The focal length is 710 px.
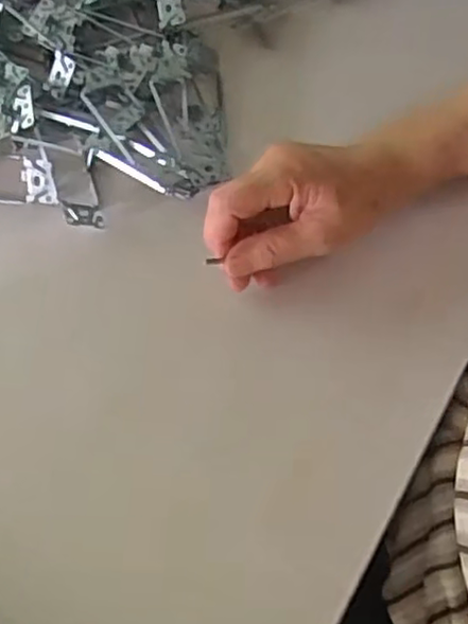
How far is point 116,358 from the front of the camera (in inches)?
19.69

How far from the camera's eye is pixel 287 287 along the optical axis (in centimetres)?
49.1

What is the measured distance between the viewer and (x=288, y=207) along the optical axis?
447mm

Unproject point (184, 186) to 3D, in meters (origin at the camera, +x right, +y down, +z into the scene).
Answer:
(-0.036, -0.090, 0.507)

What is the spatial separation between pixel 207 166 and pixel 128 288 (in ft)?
0.341

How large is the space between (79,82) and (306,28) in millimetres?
186

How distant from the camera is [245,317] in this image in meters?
0.495

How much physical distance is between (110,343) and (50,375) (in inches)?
1.82

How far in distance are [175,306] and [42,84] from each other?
209 mm

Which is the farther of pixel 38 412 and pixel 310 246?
pixel 38 412

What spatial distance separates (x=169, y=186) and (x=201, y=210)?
1.15 inches

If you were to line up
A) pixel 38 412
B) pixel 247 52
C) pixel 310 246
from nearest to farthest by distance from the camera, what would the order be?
1. pixel 310 246
2. pixel 38 412
3. pixel 247 52

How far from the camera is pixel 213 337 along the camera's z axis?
0.496 meters

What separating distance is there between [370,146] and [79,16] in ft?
0.838

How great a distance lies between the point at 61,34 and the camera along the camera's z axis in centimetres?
54.5

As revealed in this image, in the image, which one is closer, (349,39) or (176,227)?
(176,227)

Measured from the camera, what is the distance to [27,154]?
0.530 meters

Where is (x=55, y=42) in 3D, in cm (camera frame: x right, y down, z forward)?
(-13.9, -21.0, 54.6)

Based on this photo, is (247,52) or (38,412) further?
(247,52)

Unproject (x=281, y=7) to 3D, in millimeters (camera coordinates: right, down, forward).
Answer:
(39, -251, 565)

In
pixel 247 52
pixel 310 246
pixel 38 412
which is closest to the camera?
pixel 310 246

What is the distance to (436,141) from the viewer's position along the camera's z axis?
0.454 metres

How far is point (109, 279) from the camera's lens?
1.663 feet
